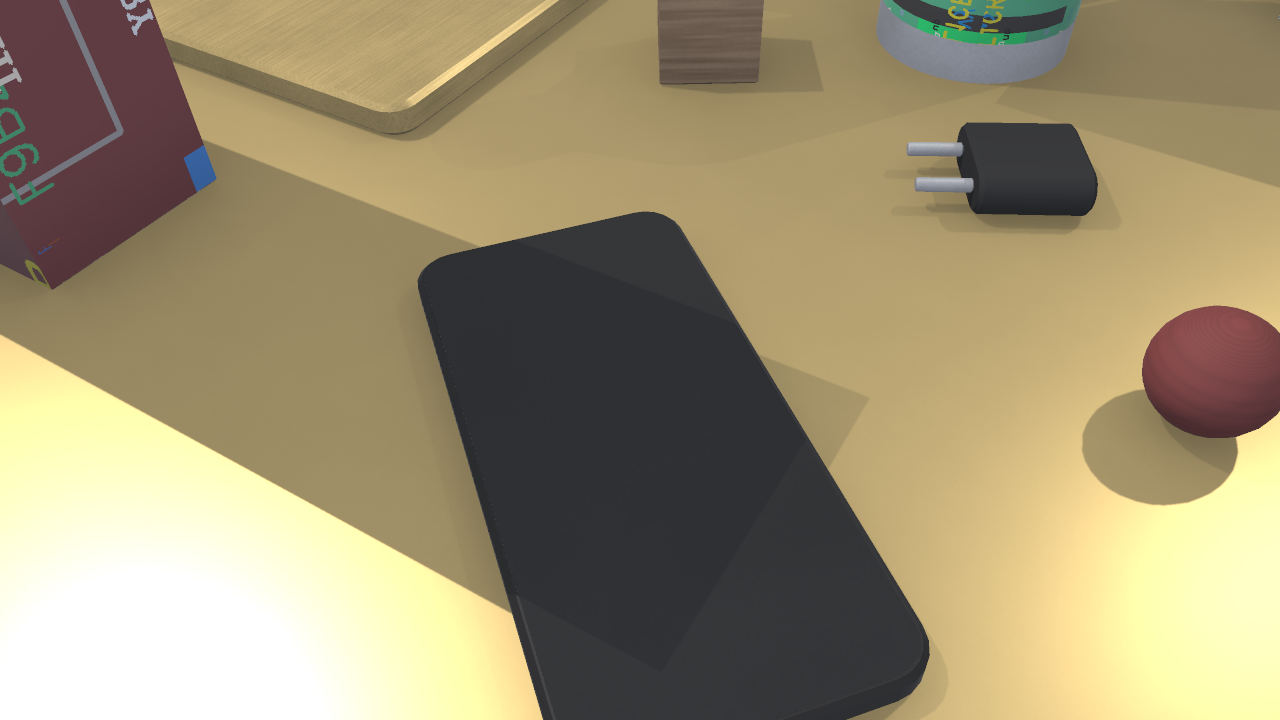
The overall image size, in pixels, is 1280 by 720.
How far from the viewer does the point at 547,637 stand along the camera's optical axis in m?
0.20

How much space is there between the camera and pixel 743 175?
1.068 ft

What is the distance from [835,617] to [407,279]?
0.515ft

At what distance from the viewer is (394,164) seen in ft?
1.09

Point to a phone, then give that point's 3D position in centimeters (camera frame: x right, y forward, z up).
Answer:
(656,490), at (0.4, 22.8, -2.9)

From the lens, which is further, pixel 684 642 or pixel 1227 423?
pixel 1227 423

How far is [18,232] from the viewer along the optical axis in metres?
0.28

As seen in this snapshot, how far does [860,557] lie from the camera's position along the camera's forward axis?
0.21 m

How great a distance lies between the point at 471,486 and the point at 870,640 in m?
0.10

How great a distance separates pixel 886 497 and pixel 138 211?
0.23 metres

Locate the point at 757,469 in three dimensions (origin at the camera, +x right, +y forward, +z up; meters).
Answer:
(0.027, 0.231, -0.025)

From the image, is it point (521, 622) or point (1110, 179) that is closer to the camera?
point (521, 622)

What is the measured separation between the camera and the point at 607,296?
0.27 meters

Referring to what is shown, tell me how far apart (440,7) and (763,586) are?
10.66 inches

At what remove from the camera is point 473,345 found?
26.1cm

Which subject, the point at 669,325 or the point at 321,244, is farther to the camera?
the point at 321,244

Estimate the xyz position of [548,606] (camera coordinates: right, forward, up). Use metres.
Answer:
(-0.019, 0.207, -0.050)

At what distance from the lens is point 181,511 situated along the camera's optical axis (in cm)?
23.6
